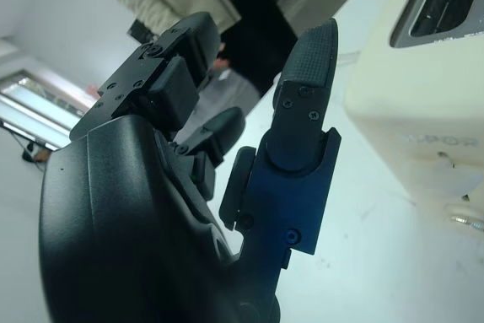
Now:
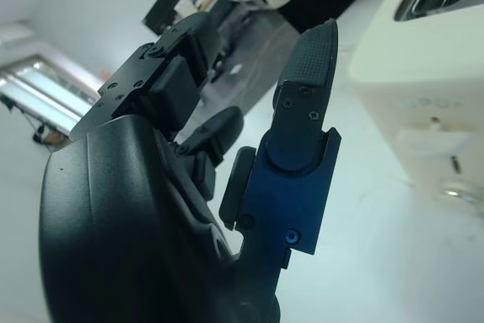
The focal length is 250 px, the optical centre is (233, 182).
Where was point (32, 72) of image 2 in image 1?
[18, 88]
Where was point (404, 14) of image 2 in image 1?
[399, 37]
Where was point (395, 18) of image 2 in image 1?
[391, 43]
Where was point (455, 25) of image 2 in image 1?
[460, 55]
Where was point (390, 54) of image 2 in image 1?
[389, 84]
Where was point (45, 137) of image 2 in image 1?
[34, 154]
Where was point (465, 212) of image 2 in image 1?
[471, 234]
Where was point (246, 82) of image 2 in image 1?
[234, 88]
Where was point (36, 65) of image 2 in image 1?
[22, 81]
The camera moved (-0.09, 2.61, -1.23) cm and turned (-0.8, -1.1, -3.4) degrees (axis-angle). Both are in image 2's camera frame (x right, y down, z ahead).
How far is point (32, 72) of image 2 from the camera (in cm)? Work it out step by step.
In image 1: (18, 88)
Lens distortion: small
Corrected for the turn = (18, 88) rotated by (0.8, 1.1, 3.4) degrees = (31, 73)
Disparity in x = 31 − 32 = -1 px, too small to triangulate
Depth by eye ≈ 352.4 cm
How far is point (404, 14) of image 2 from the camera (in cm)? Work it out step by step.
In image 1: (399, 37)
Lens distortion: small
Corrected for the turn = (399, 37) rotated by (0.8, 1.1, 3.4) degrees = (416, 41)
Disparity in y = 41 − 14 = 27 px
Pixels from centre = 41 − 182 = -141 px
Depth = (focal length × move down − pixels from centre × move ahead) / disparity = (250 × 2.61 − (-141) × (-1.23)) / 27 = (652.5 − 173.43) / 27 = 479.07 / 27 = 17.7 cm
